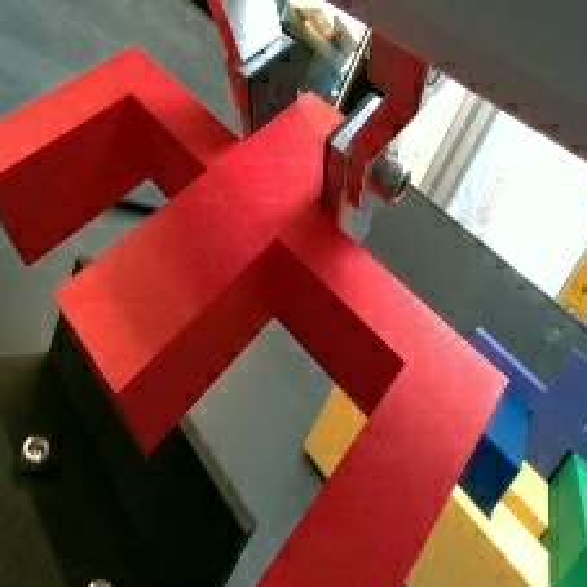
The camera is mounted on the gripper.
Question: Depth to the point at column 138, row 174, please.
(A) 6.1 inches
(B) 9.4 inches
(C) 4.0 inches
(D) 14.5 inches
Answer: A

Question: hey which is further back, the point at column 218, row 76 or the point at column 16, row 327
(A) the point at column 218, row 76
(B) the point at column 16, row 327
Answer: A

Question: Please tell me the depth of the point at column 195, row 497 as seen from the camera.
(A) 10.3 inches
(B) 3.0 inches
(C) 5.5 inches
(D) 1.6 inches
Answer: C

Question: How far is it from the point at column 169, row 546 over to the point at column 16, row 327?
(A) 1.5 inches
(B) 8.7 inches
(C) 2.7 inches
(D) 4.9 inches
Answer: D

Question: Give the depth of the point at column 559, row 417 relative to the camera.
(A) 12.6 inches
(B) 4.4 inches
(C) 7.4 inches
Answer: A

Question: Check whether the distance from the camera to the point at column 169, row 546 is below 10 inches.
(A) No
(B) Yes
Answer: B

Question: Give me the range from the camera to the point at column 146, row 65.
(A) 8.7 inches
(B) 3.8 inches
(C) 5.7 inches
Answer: C

